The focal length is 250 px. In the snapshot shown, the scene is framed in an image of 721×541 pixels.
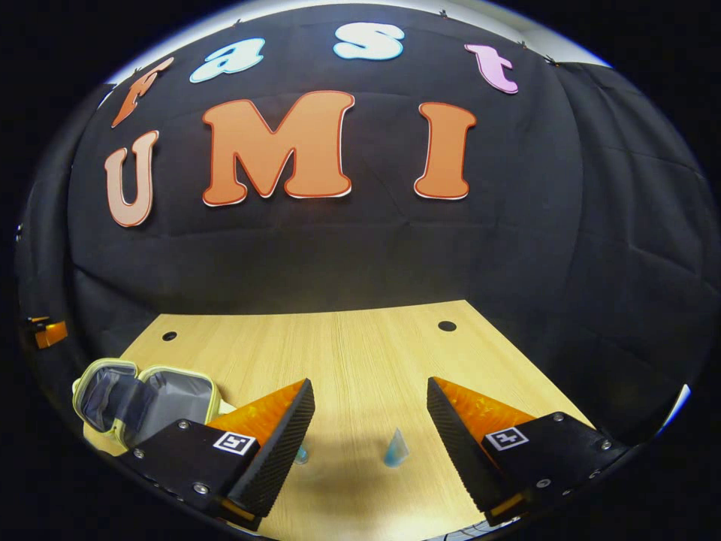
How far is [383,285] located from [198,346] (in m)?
0.574

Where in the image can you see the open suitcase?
(140, 394)

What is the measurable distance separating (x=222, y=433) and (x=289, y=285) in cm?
60.9

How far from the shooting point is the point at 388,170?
0.539m

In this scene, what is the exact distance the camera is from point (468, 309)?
71.1 centimetres

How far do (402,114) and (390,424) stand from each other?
74.5 centimetres

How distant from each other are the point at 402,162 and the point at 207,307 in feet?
2.439

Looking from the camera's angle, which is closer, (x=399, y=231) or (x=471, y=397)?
(x=471, y=397)

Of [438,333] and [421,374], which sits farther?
[438,333]

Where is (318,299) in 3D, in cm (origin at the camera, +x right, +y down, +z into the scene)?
(-12.4, 9.5, 69.5)

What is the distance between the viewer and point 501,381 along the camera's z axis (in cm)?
40.7

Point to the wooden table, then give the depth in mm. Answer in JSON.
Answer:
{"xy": [347, 353], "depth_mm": 539}

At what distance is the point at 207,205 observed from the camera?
19.89 inches

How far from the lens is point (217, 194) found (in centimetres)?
49.6

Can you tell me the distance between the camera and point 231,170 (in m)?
0.474

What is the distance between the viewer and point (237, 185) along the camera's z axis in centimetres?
49.6

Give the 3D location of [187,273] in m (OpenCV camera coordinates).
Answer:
(-0.515, 0.004, 0.588)

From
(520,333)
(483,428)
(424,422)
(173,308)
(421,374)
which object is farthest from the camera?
(520,333)

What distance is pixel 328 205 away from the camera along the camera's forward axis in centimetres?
56.3
